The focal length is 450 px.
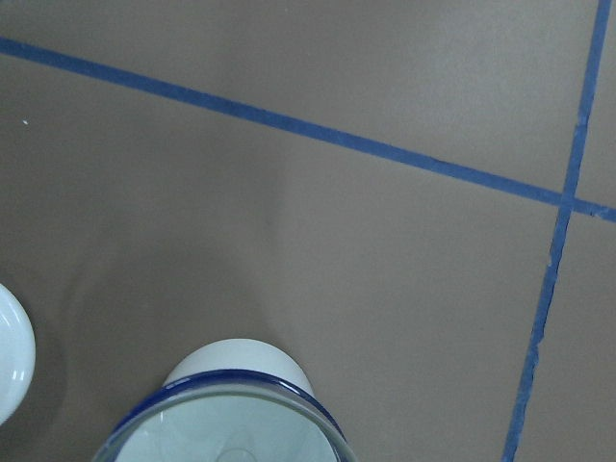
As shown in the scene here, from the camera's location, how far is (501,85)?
1.013 feet

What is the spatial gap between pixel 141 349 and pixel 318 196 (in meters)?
0.149

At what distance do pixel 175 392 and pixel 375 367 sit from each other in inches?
5.97

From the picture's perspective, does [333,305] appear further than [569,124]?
No

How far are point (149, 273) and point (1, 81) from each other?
5.91 inches

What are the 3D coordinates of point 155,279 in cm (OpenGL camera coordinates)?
(-9.6, -3.0, -28.2)

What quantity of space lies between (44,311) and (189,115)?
0.497 feet

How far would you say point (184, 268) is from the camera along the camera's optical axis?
0.284 metres

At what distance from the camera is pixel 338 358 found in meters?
0.293

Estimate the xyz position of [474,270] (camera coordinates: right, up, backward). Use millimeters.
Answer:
(114, -26, -304)

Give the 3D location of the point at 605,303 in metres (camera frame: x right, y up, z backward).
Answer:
(0.210, -0.050, -0.314)

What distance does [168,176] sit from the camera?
0.284 m

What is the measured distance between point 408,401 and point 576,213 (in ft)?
0.576

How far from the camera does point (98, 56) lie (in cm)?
28.1

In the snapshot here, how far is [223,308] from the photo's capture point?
0.286 m

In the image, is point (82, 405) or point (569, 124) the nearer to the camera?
point (82, 405)

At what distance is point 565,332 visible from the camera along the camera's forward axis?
310 millimetres

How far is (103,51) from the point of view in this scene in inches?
11.07

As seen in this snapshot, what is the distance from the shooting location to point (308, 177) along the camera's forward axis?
293 millimetres

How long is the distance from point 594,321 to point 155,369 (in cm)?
30.0

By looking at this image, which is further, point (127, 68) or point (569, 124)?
point (569, 124)
